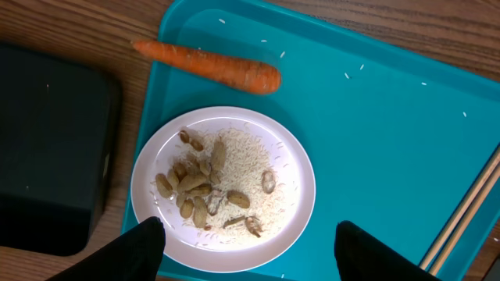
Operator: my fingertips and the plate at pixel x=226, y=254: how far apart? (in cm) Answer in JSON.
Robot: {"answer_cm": 21.9}
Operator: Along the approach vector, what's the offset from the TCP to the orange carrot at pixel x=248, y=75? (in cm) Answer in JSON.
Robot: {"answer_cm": 15.2}
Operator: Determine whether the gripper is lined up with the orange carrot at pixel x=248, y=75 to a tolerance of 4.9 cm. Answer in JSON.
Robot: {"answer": true}
